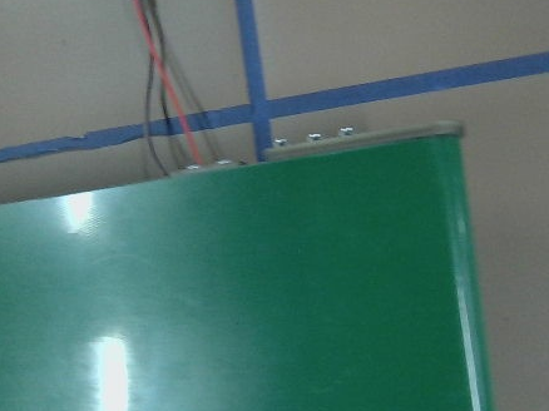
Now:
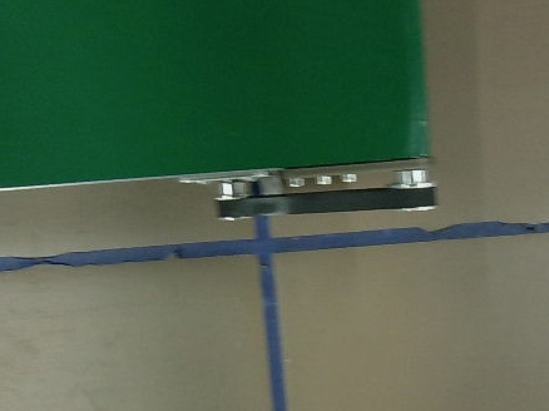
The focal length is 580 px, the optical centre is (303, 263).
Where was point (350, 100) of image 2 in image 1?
out of view
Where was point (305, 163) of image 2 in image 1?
out of view
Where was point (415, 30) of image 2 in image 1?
[464, 350]
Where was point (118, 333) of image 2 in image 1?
out of view
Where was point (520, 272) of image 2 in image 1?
out of view
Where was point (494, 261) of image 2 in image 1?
out of view
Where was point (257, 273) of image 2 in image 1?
out of view
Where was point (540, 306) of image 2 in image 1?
out of view
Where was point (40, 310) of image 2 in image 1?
out of view
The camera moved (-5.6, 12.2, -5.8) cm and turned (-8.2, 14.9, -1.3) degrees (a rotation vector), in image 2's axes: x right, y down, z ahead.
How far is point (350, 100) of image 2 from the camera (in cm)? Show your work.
Same point in image 1: out of view, so can't triangulate
Depth by eye ~ 30.4 cm
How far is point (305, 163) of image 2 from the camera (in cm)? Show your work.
Same point in image 1: out of view, so can't triangulate
Depth by eye ~ 30.7 cm
